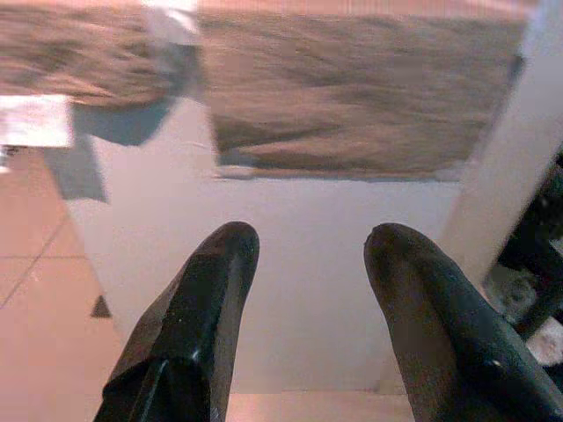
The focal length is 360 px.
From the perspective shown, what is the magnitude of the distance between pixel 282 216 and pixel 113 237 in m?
0.25

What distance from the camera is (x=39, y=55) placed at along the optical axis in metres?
0.33

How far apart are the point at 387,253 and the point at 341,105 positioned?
1.040 feet

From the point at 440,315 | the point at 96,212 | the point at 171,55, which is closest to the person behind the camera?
the point at 440,315

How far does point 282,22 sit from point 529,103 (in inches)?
11.42

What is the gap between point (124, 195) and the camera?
46.4 centimetres

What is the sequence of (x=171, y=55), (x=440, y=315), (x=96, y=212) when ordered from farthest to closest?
1. (x=96, y=212)
2. (x=171, y=55)
3. (x=440, y=315)

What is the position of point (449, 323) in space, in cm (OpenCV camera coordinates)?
(2.9, 2.0, 6.2)

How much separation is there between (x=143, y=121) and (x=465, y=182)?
1.334 feet

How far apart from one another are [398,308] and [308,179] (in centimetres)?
37.6

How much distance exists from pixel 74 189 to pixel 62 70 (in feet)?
0.55

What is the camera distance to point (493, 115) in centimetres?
40.7

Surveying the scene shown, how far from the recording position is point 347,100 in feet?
1.24

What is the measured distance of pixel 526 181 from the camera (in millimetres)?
473

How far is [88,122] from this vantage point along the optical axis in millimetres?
398

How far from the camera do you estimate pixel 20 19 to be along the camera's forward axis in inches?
12.33

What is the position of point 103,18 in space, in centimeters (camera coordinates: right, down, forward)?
(-16.0, -16.8, 31.4)

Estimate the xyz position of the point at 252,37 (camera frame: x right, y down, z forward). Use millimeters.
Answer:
(-30, -161, 333)

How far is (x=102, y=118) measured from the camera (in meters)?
0.40

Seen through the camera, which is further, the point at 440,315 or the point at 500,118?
the point at 500,118

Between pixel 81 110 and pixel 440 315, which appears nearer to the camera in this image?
pixel 440 315

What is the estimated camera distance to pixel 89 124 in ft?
1.31
